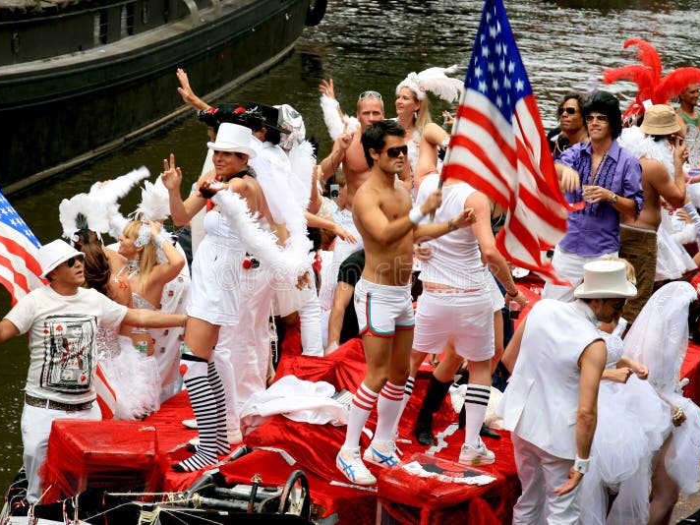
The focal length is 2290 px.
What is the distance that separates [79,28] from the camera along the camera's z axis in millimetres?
33120

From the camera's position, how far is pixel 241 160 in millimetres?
13200

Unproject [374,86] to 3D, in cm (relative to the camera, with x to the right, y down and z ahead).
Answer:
(44, -321, 4169)

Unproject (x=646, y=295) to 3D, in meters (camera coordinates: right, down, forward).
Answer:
(1.97, 0.22, 15.24)

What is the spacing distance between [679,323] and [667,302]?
0.53 feet

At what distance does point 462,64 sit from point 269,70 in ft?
12.8

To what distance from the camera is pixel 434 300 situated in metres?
12.5

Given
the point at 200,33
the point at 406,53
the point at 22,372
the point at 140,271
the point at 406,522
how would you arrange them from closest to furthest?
the point at 406,522 < the point at 140,271 < the point at 22,372 < the point at 200,33 < the point at 406,53

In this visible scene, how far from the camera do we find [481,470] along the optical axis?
1252 centimetres

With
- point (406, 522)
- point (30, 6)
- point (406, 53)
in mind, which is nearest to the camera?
point (406, 522)

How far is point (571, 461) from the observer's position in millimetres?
11329

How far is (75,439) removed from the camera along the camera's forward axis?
11.7 m

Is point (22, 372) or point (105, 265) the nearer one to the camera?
point (105, 265)

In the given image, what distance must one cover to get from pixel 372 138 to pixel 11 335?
223cm

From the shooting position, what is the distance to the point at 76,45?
33.2 meters

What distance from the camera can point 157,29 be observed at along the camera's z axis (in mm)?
38522

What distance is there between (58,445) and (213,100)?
1195 inches

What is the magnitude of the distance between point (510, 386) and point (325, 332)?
5.10 meters

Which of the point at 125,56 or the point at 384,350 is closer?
the point at 384,350

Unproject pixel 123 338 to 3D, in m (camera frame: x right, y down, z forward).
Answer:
(-1.39, 0.47, 14.10)

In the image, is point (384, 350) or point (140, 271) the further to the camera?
point (140, 271)

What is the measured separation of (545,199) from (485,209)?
0.51 metres

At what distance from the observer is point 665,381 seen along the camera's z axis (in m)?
13.5
